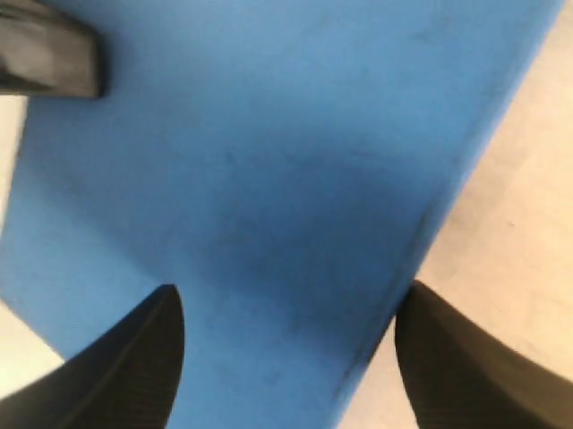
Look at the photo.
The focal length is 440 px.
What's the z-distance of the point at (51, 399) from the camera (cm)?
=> about 6.8 centimetres
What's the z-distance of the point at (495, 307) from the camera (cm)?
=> about 11.8 centimetres
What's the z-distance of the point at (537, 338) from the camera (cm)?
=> about 11.2 centimetres
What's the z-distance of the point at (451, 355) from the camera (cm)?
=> about 8.2 centimetres
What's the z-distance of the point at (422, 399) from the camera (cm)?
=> about 9.5 centimetres
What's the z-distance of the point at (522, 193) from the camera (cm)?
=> about 11.6 centimetres
